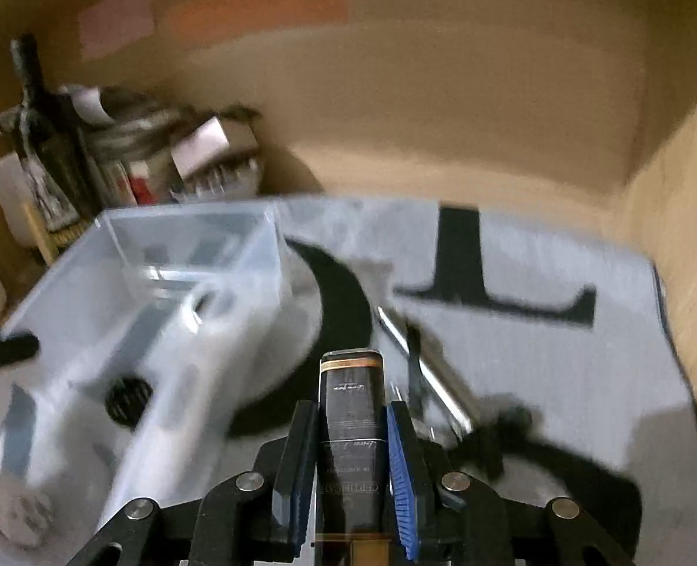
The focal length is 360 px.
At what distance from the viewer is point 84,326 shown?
234 millimetres

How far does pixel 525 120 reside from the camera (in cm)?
31.9

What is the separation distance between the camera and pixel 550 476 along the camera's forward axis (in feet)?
0.49

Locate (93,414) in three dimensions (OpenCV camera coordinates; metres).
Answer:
(-0.176, 0.084, 0.191)

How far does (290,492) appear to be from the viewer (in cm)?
7.2

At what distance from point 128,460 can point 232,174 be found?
0.967 feet

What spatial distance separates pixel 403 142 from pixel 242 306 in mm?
261

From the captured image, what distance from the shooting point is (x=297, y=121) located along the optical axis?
0.38 m

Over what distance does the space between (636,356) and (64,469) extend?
0.41 metres

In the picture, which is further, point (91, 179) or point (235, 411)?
point (91, 179)

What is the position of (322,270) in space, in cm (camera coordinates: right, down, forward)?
(-2.1, -1.0, 29.7)

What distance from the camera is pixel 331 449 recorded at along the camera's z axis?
10.3 cm

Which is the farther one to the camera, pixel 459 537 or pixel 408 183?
pixel 408 183

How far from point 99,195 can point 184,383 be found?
285mm

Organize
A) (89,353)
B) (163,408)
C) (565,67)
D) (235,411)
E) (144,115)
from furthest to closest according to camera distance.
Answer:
1. (144,115)
2. (565,67)
3. (89,353)
4. (235,411)
5. (163,408)

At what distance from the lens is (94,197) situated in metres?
0.32

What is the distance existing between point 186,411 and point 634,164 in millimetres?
460

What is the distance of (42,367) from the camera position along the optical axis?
18.9cm

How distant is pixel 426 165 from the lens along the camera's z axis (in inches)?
15.04

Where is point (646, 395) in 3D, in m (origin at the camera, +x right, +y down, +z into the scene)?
(0.207, 0.070, 0.179)

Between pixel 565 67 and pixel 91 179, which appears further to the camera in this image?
pixel 91 179

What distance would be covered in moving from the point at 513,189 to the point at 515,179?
13 millimetres

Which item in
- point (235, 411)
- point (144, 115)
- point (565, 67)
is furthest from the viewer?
point (144, 115)
